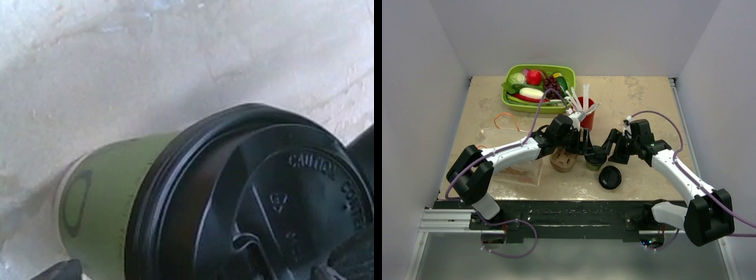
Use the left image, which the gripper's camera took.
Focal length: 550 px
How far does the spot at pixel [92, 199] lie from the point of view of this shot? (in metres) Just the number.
0.19

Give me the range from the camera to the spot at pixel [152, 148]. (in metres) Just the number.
0.17

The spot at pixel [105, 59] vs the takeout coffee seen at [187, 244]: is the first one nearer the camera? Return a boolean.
false

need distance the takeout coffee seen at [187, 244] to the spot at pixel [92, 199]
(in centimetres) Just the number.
6

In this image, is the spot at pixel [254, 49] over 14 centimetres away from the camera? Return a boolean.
true

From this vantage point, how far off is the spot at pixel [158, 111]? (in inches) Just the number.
11

